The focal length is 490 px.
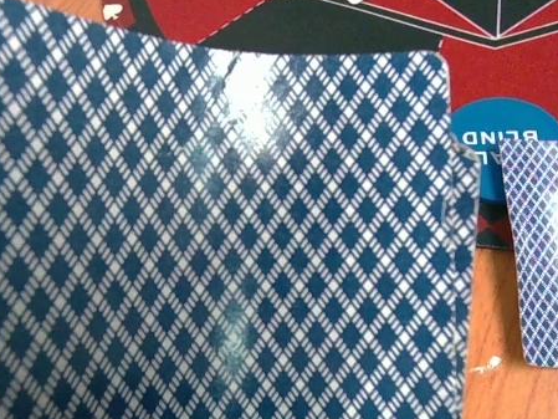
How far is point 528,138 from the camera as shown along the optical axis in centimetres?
20.0

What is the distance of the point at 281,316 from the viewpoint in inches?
2.20

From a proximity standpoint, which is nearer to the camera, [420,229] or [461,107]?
[420,229]

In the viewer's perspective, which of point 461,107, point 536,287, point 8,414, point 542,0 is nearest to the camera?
point 8,414

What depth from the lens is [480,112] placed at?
21.0 centimetres

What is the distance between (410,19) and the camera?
0.245 metres

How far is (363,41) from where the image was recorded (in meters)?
0.243

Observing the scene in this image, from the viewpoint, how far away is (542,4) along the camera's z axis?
0.236 metres

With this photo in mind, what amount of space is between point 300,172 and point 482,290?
14.6cm

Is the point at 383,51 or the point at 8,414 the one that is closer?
the point at 8,414

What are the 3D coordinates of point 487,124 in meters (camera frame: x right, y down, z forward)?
(0.085, -0.034, 0.206)

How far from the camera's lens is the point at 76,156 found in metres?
0.051

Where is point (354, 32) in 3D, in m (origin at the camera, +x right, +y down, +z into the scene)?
(0.037, -0.086, 0.247)

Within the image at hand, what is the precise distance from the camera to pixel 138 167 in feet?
0.175

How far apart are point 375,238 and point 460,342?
0.64 inches

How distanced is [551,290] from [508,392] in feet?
0.124

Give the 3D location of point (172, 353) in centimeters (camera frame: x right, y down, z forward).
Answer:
(-1.2, 1.6, 5.3)

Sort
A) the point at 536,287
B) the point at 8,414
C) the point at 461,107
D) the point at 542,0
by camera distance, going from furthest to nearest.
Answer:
the point at 542,0 → the point at 461,107 → the point at 536,287 → the point at 8,414

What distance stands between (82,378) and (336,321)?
0.095 ft

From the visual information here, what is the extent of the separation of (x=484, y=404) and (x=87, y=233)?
15.6 centimetres

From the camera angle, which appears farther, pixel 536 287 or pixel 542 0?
pixel 542 0

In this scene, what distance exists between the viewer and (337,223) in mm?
58

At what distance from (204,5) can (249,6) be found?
1.06 inches
